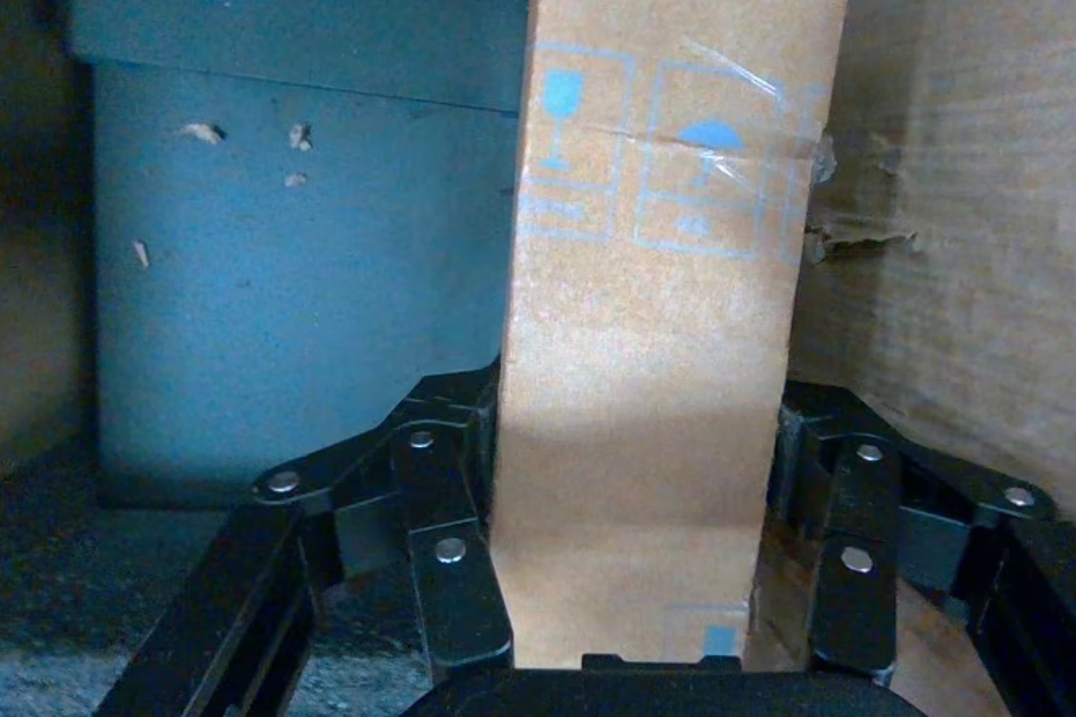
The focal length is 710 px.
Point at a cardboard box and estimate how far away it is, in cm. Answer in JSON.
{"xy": [683, 43], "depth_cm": 11.5}
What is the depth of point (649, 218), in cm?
11.9
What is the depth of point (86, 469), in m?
0.310
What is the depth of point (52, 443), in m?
0.309
